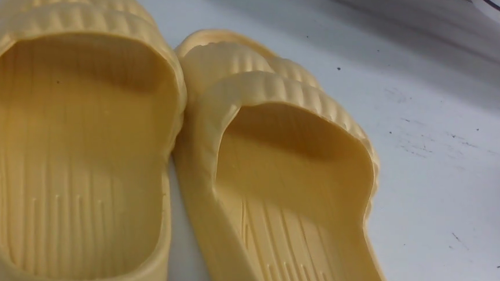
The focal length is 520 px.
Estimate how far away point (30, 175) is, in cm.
23.0
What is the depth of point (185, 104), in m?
0.256
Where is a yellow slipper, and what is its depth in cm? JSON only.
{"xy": [288, 225], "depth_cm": 26.8}
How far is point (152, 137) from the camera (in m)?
0.267
